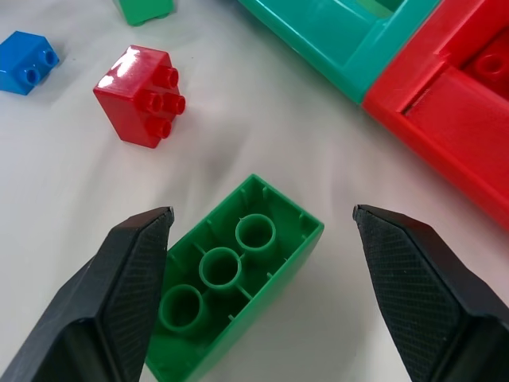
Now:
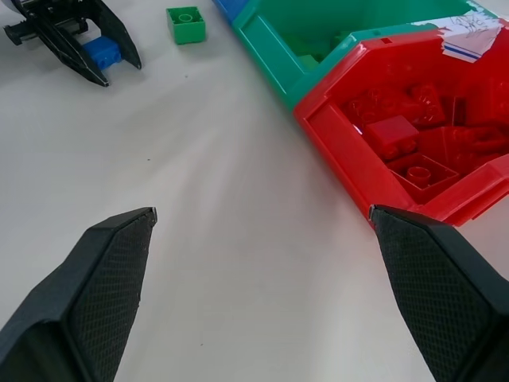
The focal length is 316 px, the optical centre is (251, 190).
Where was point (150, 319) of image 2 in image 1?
out of view
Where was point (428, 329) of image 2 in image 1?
on the gripper
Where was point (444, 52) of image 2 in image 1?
out of view
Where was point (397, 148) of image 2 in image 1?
out of view
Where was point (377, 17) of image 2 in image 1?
out of view
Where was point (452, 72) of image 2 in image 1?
out of view
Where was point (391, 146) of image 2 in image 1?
out of view
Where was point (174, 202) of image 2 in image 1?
hidden
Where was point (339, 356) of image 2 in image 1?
out of view
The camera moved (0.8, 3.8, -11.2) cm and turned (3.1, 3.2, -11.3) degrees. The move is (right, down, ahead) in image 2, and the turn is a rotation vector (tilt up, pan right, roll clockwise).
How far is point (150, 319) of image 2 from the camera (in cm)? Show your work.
In image 1: out of view, so can't triangulate
Estimated depth: about 16.7 cm
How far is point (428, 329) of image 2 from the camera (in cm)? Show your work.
In image 1: it moves with the camera, so can't triangulate
Estimated depth: about 7.2 cm
